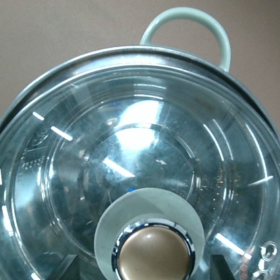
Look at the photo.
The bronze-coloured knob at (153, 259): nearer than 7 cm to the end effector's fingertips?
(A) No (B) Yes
(B)
